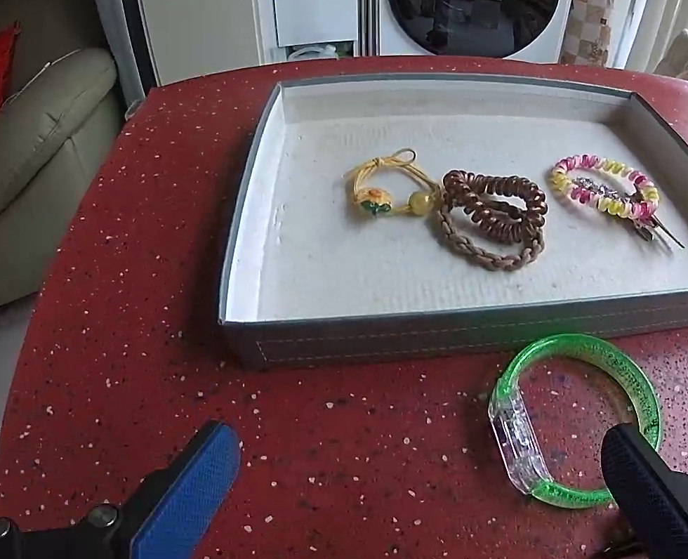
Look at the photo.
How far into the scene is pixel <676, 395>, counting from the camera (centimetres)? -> 15.3 centimetres
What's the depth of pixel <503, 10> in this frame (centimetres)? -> 101.3 centimetres
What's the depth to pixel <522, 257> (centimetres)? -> 20.2 centimetres
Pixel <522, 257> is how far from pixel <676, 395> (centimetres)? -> 10.4 centimetres
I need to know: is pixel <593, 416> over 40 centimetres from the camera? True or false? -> false
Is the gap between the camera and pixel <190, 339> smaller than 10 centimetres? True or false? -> false
